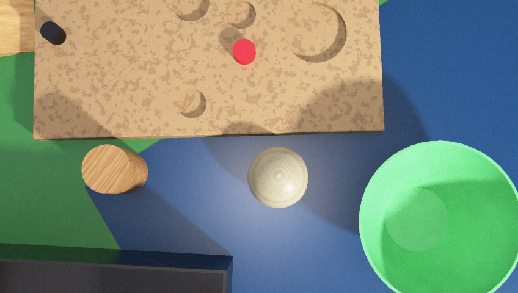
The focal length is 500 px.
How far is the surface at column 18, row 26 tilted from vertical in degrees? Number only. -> 76
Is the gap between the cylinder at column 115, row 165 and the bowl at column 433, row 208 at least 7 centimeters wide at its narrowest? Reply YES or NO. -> YES
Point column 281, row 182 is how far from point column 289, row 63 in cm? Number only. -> 8
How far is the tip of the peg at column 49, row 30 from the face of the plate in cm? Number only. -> 1
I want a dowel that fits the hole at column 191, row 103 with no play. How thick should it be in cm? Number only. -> 2
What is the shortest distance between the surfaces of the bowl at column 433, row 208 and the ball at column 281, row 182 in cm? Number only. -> 3
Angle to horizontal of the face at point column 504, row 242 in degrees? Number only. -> 69
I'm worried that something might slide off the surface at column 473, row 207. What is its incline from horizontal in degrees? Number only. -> 57
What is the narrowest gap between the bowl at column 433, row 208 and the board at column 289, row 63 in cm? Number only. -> 3
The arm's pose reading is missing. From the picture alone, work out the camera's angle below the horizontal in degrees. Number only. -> 84
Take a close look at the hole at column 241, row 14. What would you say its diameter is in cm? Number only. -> 2
